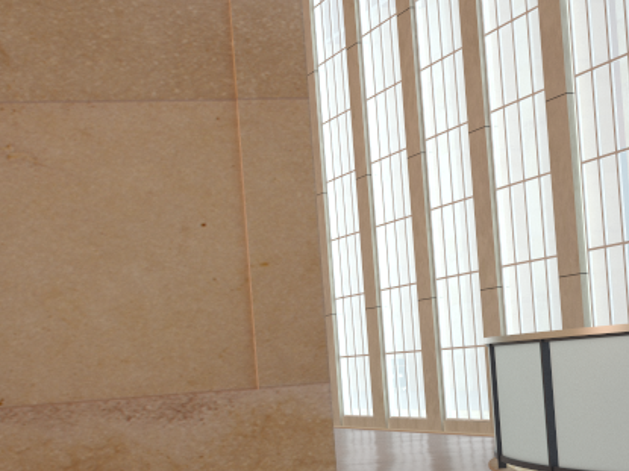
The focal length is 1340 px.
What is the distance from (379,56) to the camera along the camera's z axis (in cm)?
3514

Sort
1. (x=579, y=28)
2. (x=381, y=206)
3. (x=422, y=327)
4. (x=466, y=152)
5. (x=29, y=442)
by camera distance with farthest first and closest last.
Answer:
(x=381, y=206) > (x=422, y=327) > (x=466, y=152) > (x=579, y=28) > (x=29, y=442)

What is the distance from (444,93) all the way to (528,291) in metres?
5.72

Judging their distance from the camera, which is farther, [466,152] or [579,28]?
[466,152]

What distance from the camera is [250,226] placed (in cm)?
960

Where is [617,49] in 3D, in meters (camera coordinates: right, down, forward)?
(5.50, -3.36, 25.19)

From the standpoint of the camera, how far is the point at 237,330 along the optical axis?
9.50 meters

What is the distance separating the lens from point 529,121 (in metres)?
28.2

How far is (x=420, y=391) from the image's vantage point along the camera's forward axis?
3342cm

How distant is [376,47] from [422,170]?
4323mm

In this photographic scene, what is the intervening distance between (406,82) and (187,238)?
24.3m

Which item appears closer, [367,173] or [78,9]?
[78,9]

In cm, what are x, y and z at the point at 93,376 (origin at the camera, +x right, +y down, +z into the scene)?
(-152, 96, 910)

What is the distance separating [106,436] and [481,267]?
21.5 meters

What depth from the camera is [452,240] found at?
31.6 m

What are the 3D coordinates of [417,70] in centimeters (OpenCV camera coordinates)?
(245, -393, 3289)

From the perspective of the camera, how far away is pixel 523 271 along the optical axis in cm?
2853

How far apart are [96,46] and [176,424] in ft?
8.82

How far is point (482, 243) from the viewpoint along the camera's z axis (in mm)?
29882

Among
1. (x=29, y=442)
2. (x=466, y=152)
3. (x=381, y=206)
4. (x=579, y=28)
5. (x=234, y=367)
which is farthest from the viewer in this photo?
(x=381, y=206)

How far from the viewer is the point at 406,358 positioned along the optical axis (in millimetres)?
34121

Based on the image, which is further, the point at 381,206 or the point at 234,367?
the point at 381,206

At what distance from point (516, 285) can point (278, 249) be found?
19762 mm
